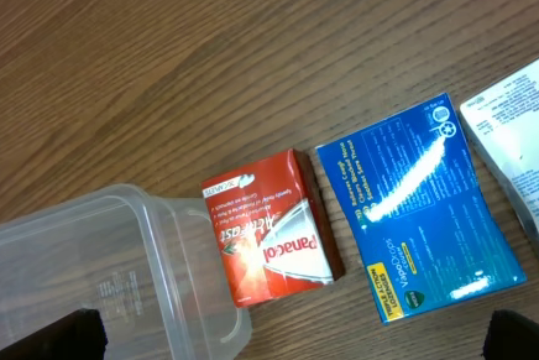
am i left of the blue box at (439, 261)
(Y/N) Y.
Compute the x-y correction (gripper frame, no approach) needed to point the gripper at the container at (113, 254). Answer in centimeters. You'd move 14.7 centimeters to the left and 11.8 centimeters down.
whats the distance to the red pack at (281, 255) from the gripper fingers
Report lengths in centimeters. 15.9 centimeters, roughly.
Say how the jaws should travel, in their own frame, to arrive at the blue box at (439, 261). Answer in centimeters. In gripper coordinates, the offset from the fingertips to the blue box at (439, 261) is 8.2 centimeters to the right, 5.9 centimeters down and 11.2 centimeters forward.
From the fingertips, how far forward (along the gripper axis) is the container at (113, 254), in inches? I'd say 8.0 inches.
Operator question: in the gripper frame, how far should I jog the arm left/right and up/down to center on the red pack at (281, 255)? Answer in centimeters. The in-plane displacement from the gripper axis to the red pack at (281, 255) amounts to 0.6 centimeters to the left and 7.4 centimeters down.
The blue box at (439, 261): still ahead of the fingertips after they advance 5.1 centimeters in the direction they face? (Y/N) Y.
